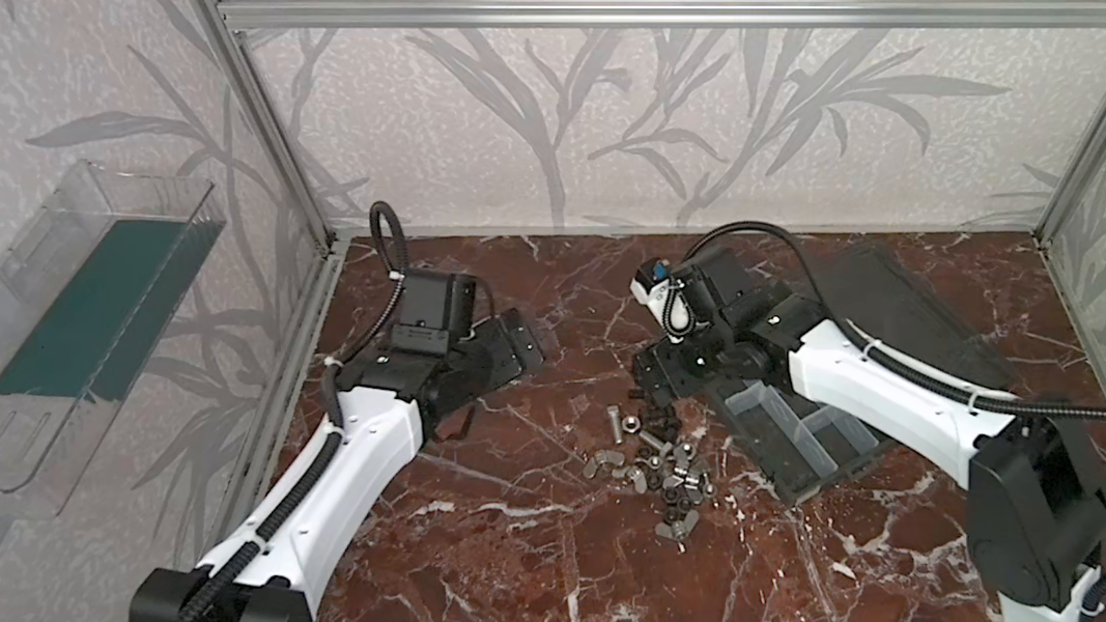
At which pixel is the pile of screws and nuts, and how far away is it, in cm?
(654, 458), 96.9 cm
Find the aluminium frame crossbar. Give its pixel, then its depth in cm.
(279, 7), 96.2 cm
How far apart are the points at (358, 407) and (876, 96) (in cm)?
84.5
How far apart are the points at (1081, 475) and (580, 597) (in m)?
0.556
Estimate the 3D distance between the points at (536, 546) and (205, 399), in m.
0.469
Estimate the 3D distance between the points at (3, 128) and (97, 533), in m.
0.412
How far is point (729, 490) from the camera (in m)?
0.952
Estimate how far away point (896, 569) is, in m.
0.894
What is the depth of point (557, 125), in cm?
112.9
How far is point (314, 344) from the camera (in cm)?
111.0
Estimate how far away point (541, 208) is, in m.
1.253
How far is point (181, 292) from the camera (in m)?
0.742
